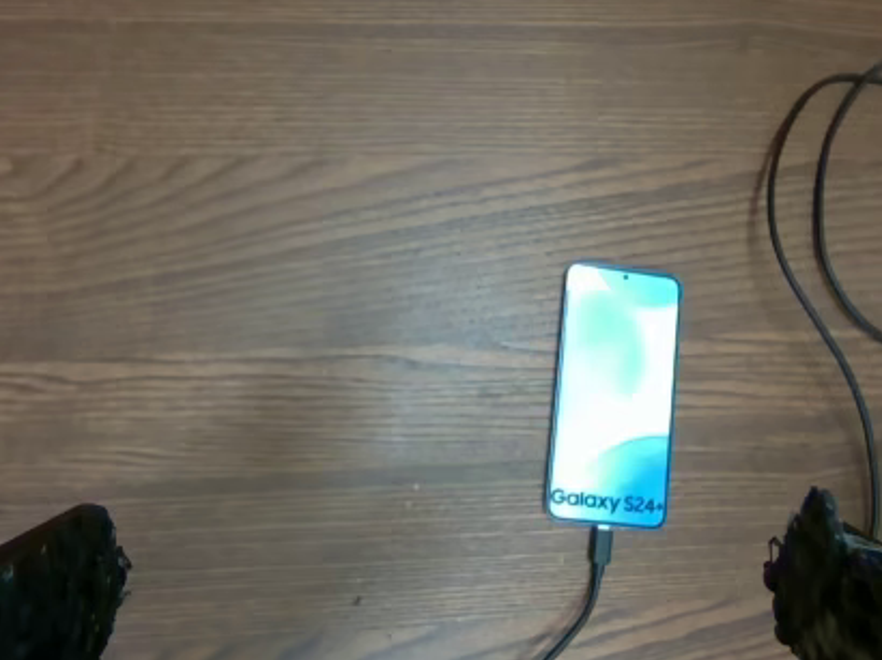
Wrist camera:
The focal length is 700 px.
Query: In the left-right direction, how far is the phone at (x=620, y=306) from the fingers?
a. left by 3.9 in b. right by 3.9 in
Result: b. right by 3.9 in
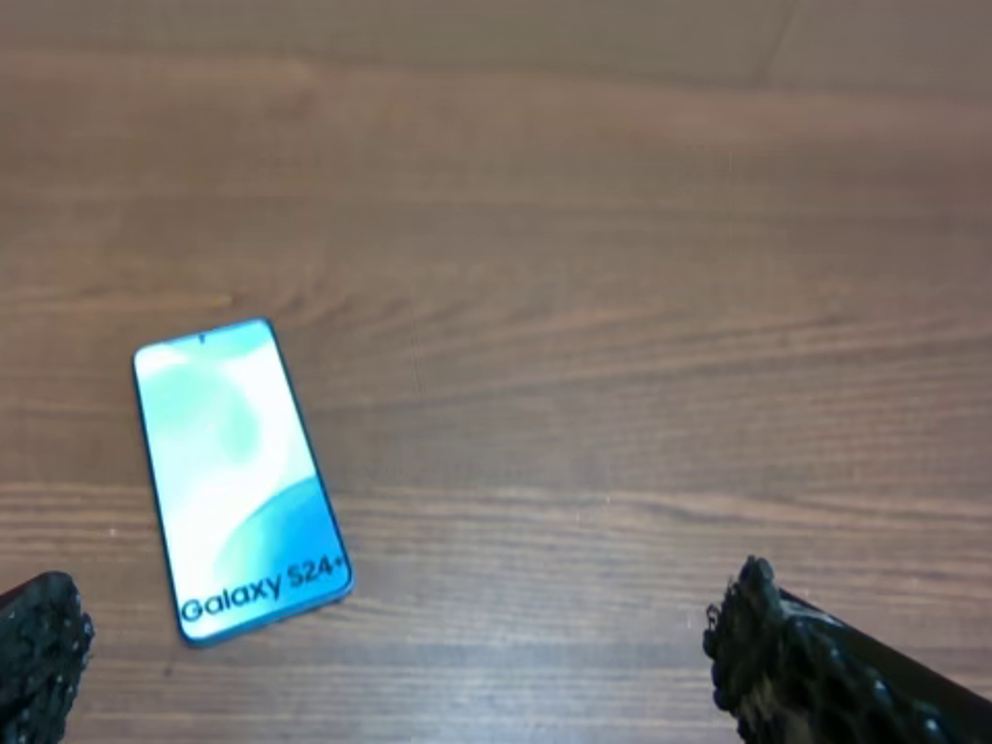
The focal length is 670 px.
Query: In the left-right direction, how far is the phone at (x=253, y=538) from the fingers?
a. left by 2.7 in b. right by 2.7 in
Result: a. left by 2.7 in
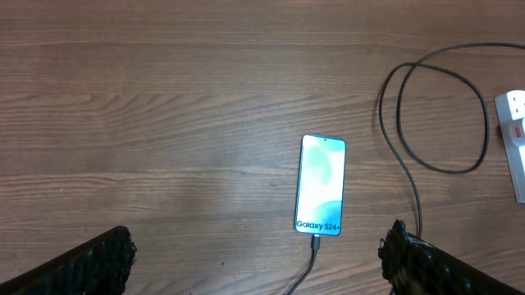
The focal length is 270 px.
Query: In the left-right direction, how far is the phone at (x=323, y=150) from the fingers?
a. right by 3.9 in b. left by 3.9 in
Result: a. right by 3.9 in
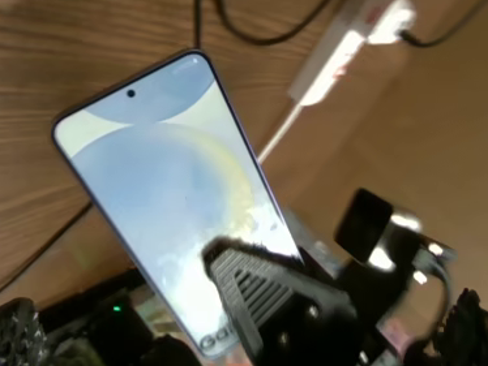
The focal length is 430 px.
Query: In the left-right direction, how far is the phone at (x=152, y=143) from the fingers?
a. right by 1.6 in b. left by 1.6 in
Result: b. left by 1.6 in
